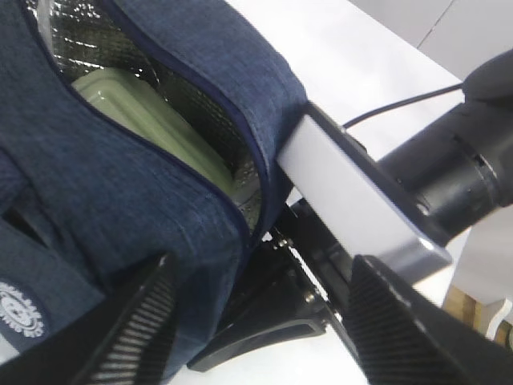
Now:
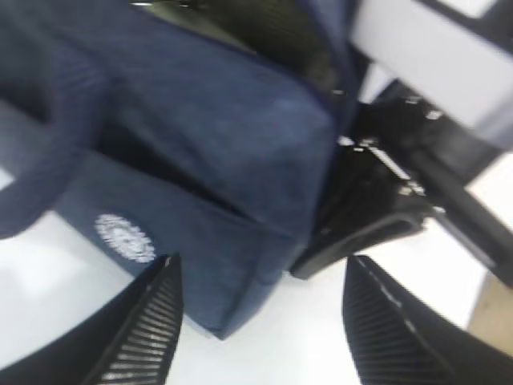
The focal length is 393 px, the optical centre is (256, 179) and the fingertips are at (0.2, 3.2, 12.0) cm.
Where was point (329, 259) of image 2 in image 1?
[230, 353]
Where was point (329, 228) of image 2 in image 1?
[233, 324]
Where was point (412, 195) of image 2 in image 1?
[317, 301]
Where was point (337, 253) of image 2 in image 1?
[239, 348]
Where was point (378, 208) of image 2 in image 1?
[284, 310]
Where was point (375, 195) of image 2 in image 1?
[284, 296]
